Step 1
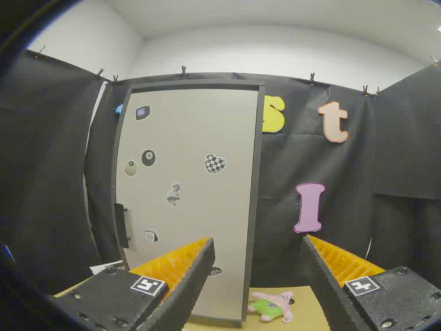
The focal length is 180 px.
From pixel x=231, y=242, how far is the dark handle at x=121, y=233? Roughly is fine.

Roughly 0.33 m.

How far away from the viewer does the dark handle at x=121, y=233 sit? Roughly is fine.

Roughly 0.45 m.

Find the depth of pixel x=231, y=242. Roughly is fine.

Roughly 0.39 m.

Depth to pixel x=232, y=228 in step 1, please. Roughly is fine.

Roughly 0.39 m.

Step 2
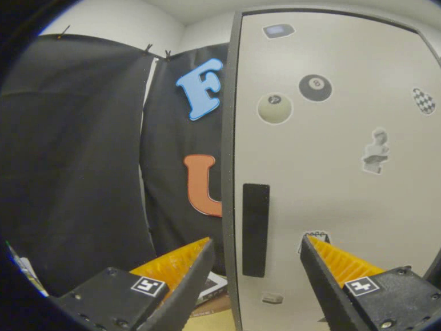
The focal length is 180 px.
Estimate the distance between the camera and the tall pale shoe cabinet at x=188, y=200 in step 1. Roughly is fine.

Roughly 0.42 m.

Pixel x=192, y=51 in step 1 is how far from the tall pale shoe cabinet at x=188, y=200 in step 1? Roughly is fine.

Roughly 1.50 m.

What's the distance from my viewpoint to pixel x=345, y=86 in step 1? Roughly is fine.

Roughly 0.96 m.

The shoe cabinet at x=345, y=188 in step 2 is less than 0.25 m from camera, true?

Yes.

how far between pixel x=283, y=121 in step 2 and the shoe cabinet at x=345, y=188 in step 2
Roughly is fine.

Roughly 0.13 m.

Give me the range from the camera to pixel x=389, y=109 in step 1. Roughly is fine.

Roughly 0.63 m.

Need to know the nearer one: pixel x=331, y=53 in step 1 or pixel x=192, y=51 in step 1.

Pixel x=331, y=53 in step 1.

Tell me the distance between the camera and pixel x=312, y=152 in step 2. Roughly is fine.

Roughly 0.21 m.

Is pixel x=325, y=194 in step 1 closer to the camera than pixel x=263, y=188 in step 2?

No.

